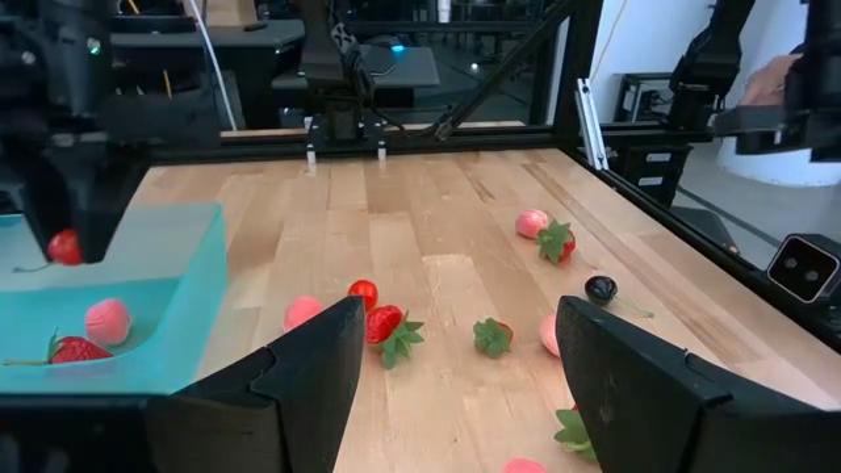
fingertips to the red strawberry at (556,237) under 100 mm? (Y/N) N
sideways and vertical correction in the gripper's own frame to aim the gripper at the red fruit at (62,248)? left: 246 mm and down: 43 mm
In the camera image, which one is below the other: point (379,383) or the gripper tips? point (379,383)
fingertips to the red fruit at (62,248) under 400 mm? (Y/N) Y
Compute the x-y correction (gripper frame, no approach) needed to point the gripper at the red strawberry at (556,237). right: 112 mm and down: 77 mm
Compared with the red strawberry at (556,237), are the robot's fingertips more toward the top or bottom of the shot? bottom
